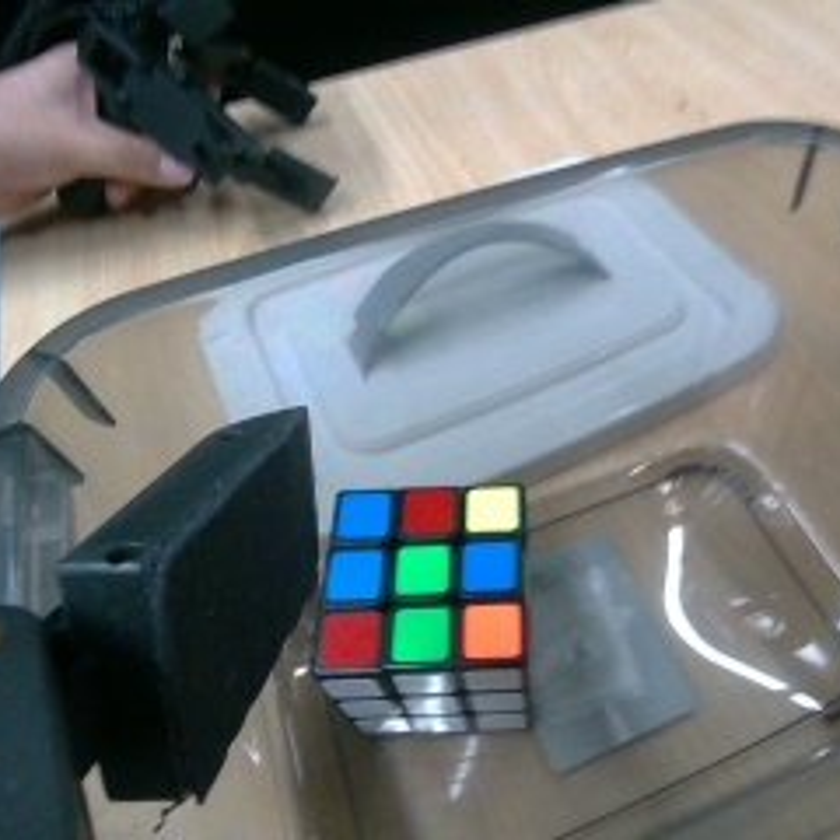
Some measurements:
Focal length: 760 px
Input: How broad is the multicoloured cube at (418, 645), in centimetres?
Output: 5.3 cm or so.
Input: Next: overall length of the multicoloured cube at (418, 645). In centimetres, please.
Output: I'd guess 7.5 cm.
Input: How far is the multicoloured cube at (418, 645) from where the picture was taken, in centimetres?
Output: Maybe 19.7 cm.
